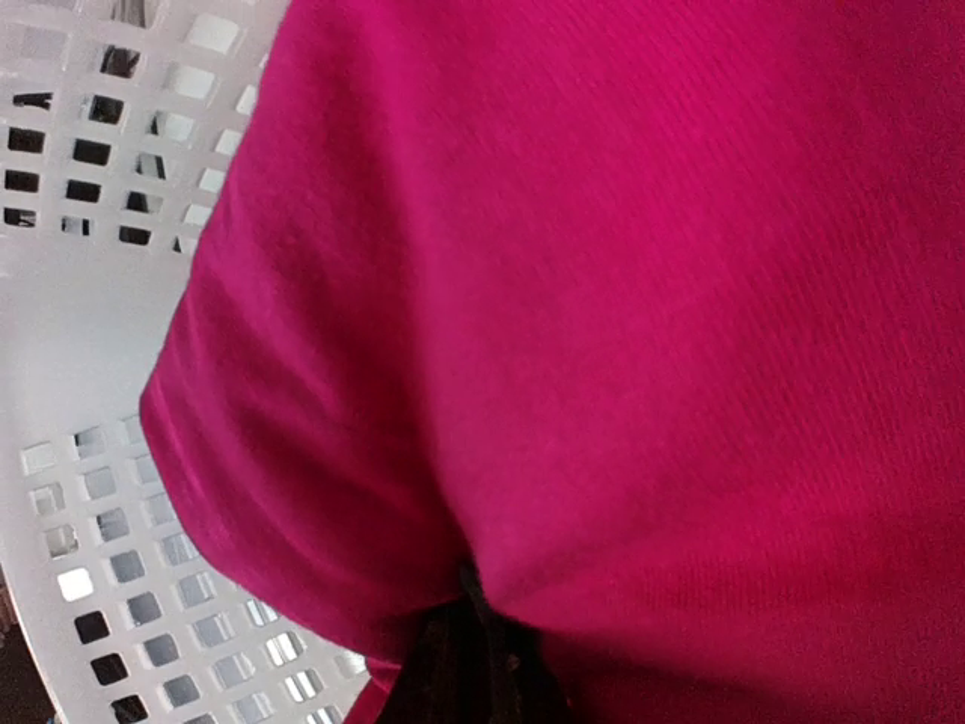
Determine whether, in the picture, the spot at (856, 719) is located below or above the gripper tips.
Below
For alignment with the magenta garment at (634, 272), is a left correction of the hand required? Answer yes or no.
No
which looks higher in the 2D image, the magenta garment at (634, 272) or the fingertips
The magenta garment at (634, 272)
